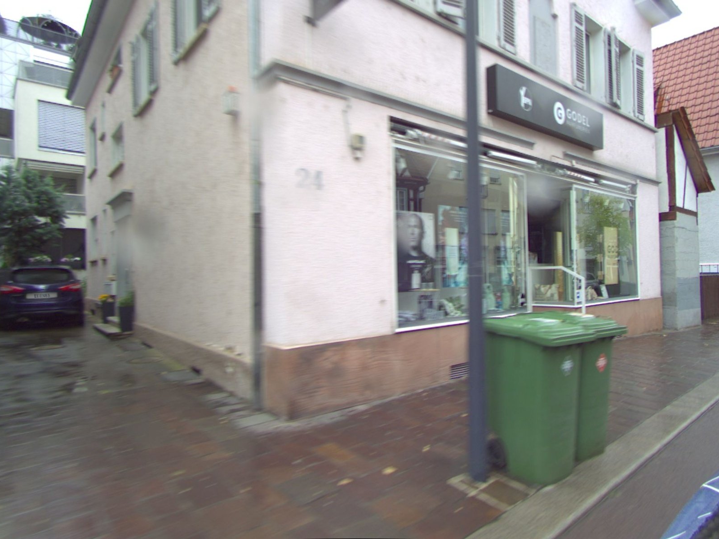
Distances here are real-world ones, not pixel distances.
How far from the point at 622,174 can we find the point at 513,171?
12.6 feet

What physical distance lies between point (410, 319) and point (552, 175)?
3.86m

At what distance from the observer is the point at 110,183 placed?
37.8 ft

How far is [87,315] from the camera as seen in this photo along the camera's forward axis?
43.6ft

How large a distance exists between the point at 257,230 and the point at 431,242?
287cm

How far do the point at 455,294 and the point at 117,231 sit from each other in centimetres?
828

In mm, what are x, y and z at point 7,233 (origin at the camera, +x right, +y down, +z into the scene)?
(-17875, -1743, 22596)

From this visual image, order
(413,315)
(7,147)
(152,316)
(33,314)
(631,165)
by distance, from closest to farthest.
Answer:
(413,315)
(152,316)
(631,165)
(33,314)
(7,147)

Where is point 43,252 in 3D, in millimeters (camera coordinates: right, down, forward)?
(-15298, -807, 21564)

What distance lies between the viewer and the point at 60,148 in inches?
854

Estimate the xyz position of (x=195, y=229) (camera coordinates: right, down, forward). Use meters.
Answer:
(-2.38, -0.56, 6.45)

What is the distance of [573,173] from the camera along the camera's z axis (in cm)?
816

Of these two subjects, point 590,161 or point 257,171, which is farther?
point 590,161

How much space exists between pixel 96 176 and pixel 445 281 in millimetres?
11629

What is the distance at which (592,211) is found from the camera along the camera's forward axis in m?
9.81

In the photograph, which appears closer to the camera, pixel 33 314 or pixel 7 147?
pixel 33 314

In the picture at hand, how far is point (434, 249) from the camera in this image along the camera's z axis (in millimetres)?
6575

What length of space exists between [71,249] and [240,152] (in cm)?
2150

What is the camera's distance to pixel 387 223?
17.1 feet

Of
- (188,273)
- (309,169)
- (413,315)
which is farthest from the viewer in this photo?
(188,273)

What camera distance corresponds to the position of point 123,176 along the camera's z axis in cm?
1024

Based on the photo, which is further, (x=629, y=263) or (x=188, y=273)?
(x=629, y=263)

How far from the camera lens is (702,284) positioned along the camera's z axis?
13.1m
